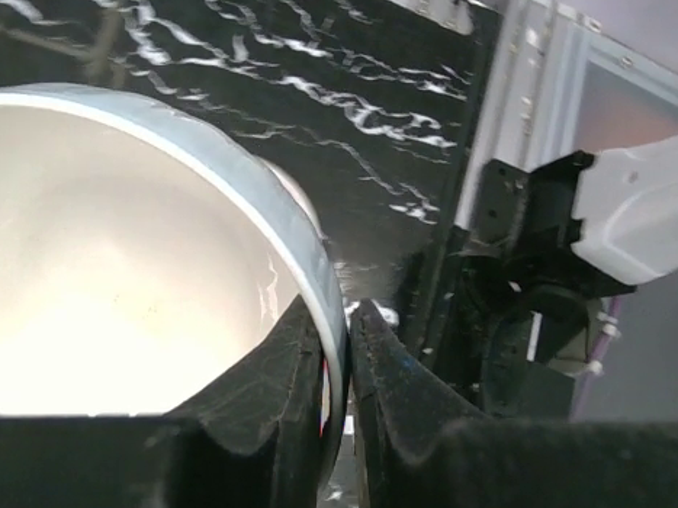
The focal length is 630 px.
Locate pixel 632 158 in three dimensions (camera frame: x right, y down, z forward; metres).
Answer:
(0.156, -0.051, 0.329)

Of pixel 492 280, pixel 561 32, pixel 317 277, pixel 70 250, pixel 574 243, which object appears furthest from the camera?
pixel 561 32

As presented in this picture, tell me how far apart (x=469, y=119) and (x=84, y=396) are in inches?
16.78

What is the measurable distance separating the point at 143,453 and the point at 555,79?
60.1 cm

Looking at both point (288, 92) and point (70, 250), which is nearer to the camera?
point (70, 250)

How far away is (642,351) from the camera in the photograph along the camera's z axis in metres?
0.520

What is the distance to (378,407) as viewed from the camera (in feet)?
0.271

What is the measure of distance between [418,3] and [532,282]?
0.300 m

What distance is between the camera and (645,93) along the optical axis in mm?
601

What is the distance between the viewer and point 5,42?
428 millimetres

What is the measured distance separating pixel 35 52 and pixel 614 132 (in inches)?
19.32

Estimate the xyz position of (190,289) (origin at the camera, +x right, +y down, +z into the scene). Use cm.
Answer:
(-4.1, 1.0, 17.5)

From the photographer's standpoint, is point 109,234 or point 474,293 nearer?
point 109,234

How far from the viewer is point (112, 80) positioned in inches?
17.51

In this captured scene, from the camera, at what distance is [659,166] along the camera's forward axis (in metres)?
0.311

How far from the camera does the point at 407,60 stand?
0.527 metres

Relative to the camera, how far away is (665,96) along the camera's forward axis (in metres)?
0.608

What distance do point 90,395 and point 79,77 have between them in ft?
1.074

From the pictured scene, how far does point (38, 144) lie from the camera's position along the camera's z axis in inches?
5.55

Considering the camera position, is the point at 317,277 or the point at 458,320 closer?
the point at 317,277

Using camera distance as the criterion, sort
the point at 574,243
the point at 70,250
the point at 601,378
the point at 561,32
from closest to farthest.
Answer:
the point at 70,250 → the point at 574,243 → the point at 601,378 → the point at 561,32

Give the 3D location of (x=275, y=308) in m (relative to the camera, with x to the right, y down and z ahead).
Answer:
(-0.017, 0.014, 0.164)

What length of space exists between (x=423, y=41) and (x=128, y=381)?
44.0 cm
